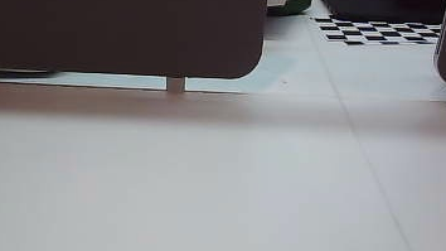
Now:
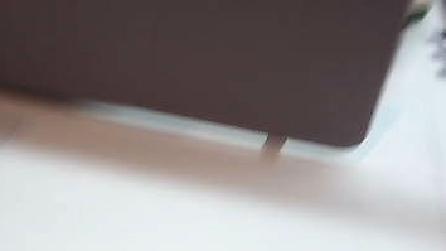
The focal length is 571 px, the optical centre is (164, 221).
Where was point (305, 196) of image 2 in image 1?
[210, 115]
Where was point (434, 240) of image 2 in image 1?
[340, 130]
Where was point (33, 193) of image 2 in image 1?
out of view
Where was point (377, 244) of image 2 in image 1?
[285, 136]
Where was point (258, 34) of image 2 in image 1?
out of view
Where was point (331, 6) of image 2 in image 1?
out of view
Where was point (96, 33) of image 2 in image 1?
out of view
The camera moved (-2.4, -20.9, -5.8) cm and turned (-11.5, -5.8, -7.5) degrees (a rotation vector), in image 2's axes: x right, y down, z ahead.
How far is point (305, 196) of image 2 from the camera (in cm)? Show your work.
In image 1: (210, 115)
Lens distortion: small
Without the rotation = (210, 115) rotated by (11.5, 5.8, 7.5) degrees = (296, -1)
Shift in y = -1 - 196 = -197 px
Pixels from centre = -1 - 221 = -222 px
Depth = (focal length * move down - pixels from centre * move ahead) / shift = (571 * (-20.9) - (-222) * (-5.8)) / (-197) = (-11933.9 - 1287.6) / (-197) = -13221.5 / (-197) = 67.1 cm
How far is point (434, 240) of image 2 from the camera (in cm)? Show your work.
In image 1: (340, 130)
Lens distortion: small
Without the rotation = (340, 130) rotated by (11.5, 5.8, 7.5) degrees = (436, 32)
Shift in y = 32 - 240 = -208 px
Pixels from centre = 32 - 221 = -189 px
Depth = (focal length * move down - pixels from centre * move ahead) / shift = (571 * (-20.9) - (-189) * (-5.8)) / (-208) = (-11933.9 - 1096.2) / (-208) = -13030.1 / (-208) = 62.6 cm
